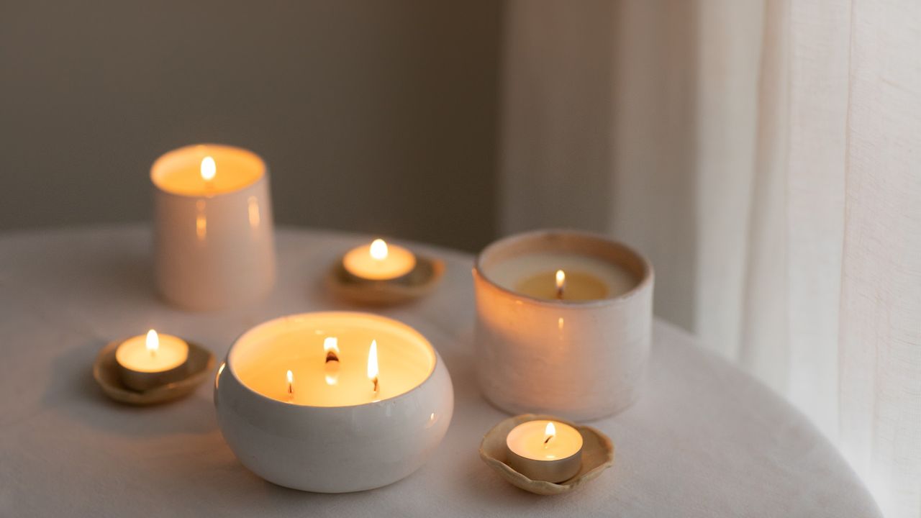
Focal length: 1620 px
Teleop here, how wide is the lit tea light candle at pixel <545, 450> so I can set the jaws in inches? -> 1.5 inches
For this image, determine the depth of the lit tea light candle at pixel <545, 450>. In inches, please. -> 31.8 inches
